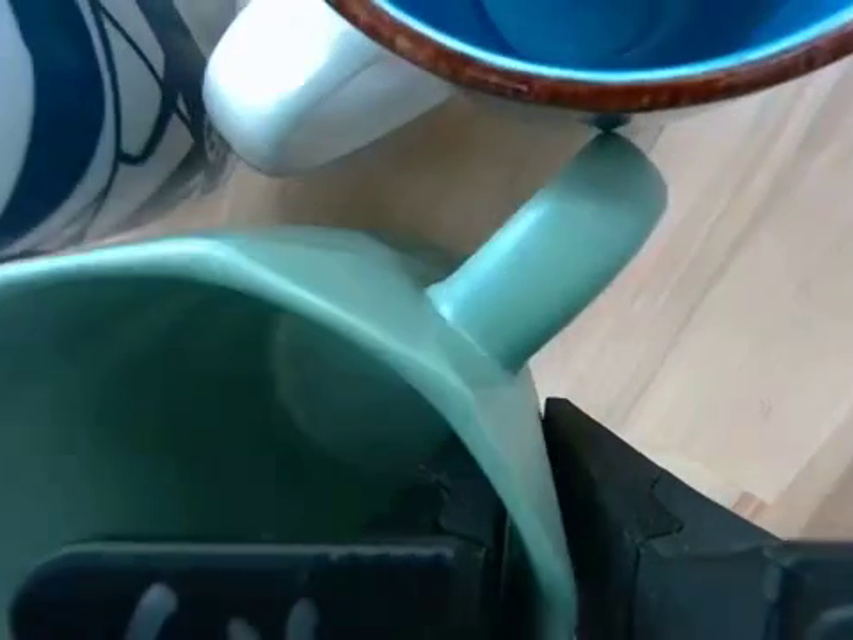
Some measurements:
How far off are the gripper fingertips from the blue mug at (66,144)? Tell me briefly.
Distance from the fingertips to the blue mug at (66,144): 9.2cm.
